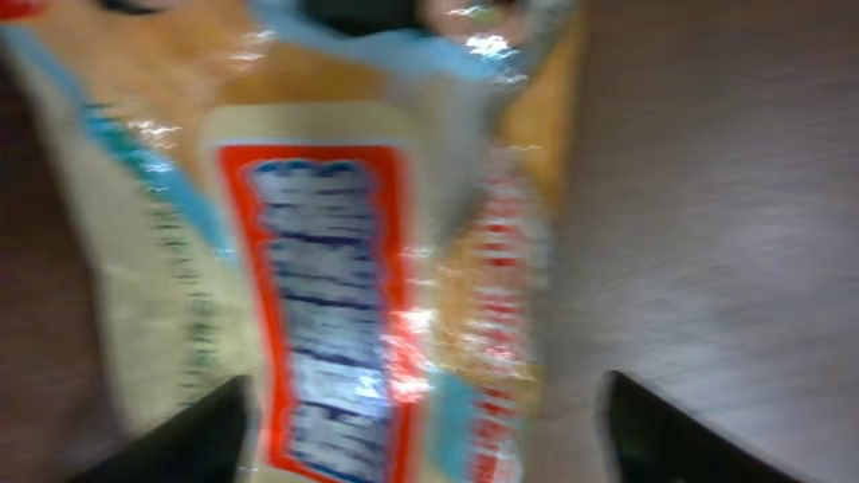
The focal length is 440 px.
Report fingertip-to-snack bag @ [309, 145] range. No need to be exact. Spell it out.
two inches
